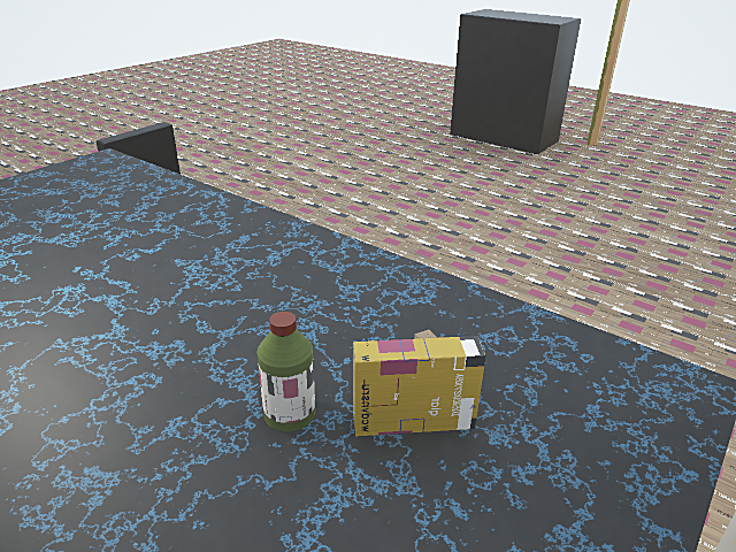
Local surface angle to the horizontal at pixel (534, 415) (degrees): 0
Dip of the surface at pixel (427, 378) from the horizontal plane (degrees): 90
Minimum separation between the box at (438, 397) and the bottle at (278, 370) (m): 0.048
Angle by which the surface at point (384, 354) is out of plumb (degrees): 89
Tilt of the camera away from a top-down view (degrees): 59
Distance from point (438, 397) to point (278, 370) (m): 0.189
